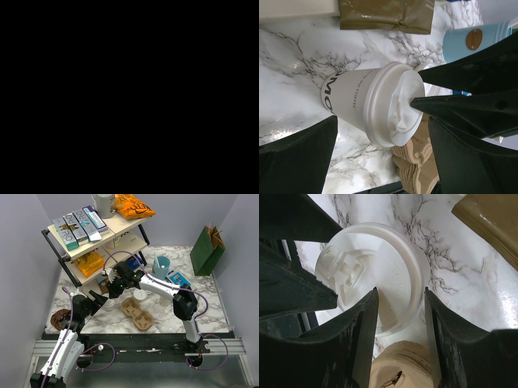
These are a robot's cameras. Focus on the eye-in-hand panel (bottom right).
the lid at pixel (356, 272) left-right relation to gripper:
Left.
depth of the lid at pixel (356, 272):
0.153 m.
